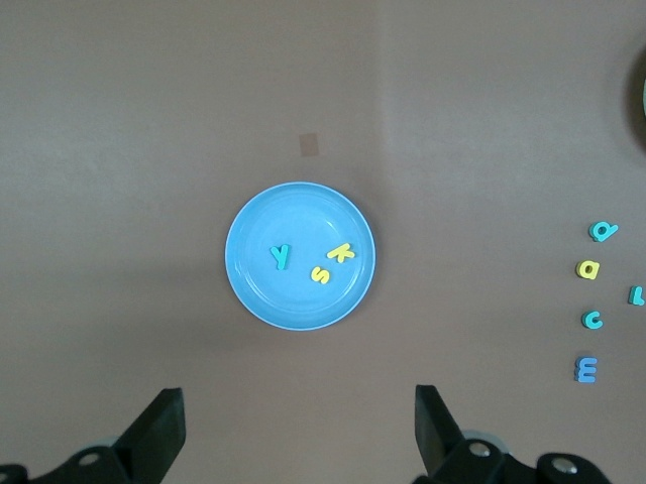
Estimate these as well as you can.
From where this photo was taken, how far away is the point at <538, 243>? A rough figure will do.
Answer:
53 cm
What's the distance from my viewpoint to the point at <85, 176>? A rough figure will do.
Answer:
53 cm
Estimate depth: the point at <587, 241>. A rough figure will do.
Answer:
53 cm
